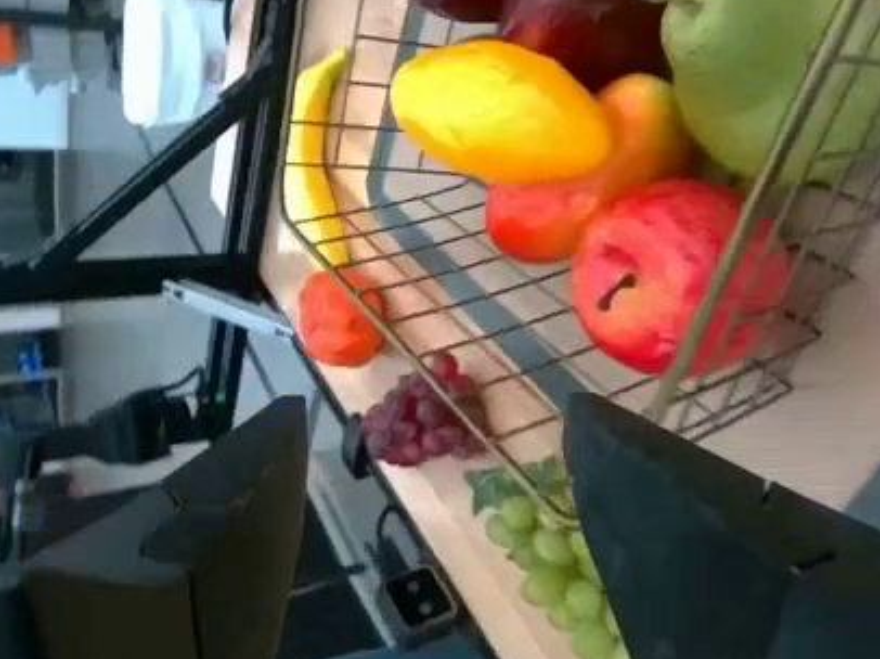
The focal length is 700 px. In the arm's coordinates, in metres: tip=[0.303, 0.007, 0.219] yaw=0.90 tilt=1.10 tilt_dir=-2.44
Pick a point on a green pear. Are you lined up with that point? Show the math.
Green pear: pixel (746, 16)
Where the gripper would land, going straight down: right of the picture
Offset right in the picture ~ -0.053 m
Offset up in the picture ~ 0.084 m
Picture right, in the arm's axes = (cos(yaw), sin(yaw)) = (cos(0.90), sin(0.90)) = (0.622, 0.783)
Picture up, in the arm's axes = (-sin(yaw), cos(yaw)) = (-0.783, 0.622)
Move = offset right * picture right + offset up * picture up = -0.053 * (0.622, 0.783) + 0.084 * (-0.783, 0.622) = (-0.099, 0.011) m
New position = tip + move = (0.303, 0.007) + (-0.099, 0.011) = (0.204, 0.018) m
Distance to move = sqrt((-0.099)**2 + 0.011**2) = 0.100 m
Lined up (within 0.02 m)? 0.100 >= 0.02, so no
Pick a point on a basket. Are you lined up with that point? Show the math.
Basket: pixel (434, 272)
Where the gripper would land, going straight down: right of the picture
Offset right in the picture ~ -0.331 m
Offset up in the picture ~ -0.032 m
Picture right, in the arm's axes = (cos(yaw), sin(yaw)) = (cos(0.90), sin(0.90)) = (0.622, 0.783)
Picture up, in the arm's axes = (-sin(yaw), cos(yaw)) = (-0.783, 0.622)
Move = offset right * picture right + offset up * picture up = -0.331 * (0.622, 0.783) + (-0.032) * (-0.783, 0.622) = (-0.181, -0.279) m
New position = tip + move = (0.303, 0.007) + (-0.181, -0.279) = (0.122, -0.272) m
Distance to move = sqrt((-0.181)**2 + (-0.279)**2) = 0.333 m
Lined up (within 0.02 m)? 0.333 >= 0.02, so no
